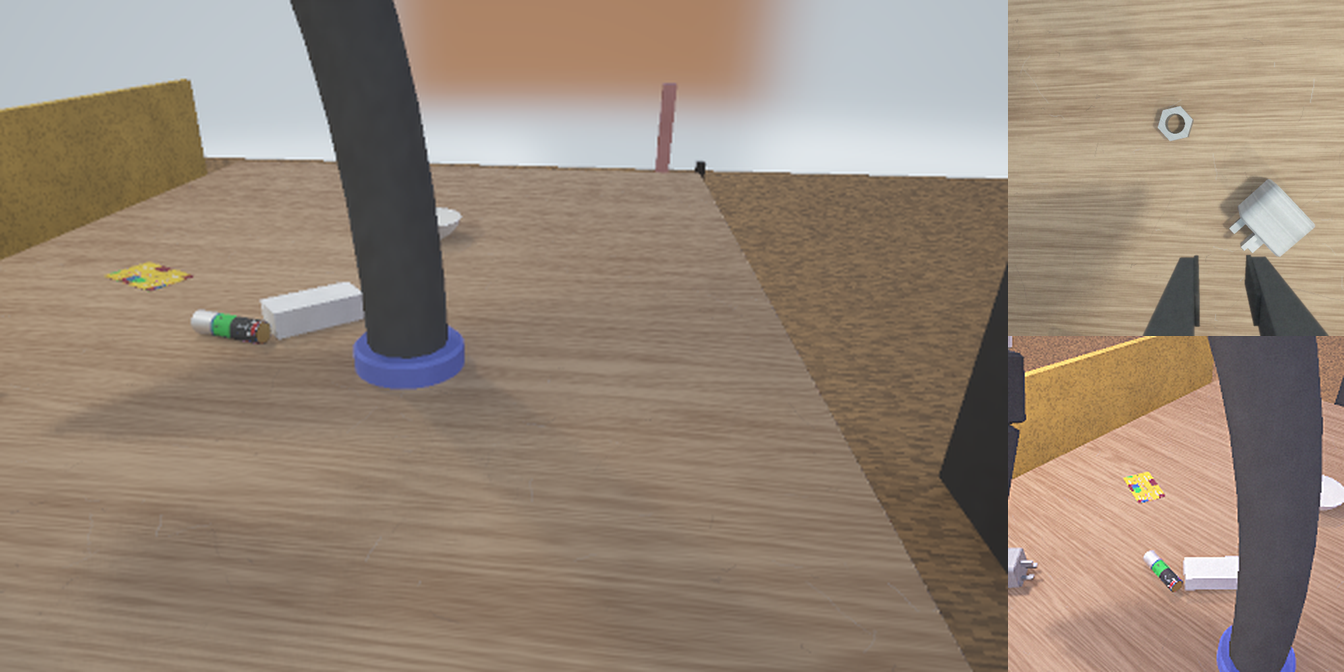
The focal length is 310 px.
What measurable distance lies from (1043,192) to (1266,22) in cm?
24.4

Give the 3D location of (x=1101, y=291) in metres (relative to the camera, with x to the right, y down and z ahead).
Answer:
(-0.069, 0.114, 0.291)

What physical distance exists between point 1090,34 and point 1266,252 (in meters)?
0.242

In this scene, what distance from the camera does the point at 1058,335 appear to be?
0.990 feet

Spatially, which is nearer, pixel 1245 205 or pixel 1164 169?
pixel 1245 205

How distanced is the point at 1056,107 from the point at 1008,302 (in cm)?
19.3

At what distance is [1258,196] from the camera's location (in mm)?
230

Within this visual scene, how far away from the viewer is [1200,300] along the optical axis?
279mm

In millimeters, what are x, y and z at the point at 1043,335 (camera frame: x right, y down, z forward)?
(-127, 162, 304)

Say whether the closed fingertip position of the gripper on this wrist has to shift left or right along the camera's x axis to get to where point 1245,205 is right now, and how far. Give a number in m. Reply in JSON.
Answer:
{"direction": "right", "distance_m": 0.036}

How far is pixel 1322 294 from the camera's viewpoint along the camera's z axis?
0.263m

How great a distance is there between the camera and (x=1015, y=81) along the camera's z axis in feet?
0.926

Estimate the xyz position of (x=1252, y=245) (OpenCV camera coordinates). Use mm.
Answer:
(63, 65, 253)

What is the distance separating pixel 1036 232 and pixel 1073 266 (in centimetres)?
4.7

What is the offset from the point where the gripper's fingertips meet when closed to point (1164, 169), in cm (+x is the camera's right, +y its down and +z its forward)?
(-2.8, -3.9, 15.0)

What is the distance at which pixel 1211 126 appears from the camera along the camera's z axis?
0.262 metres

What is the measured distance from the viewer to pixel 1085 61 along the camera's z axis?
272mm

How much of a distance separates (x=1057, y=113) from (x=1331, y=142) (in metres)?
0.237

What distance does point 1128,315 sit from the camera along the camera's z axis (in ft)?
0.950

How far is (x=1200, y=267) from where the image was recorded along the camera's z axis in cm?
27.6

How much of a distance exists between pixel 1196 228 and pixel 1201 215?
0.013 meters
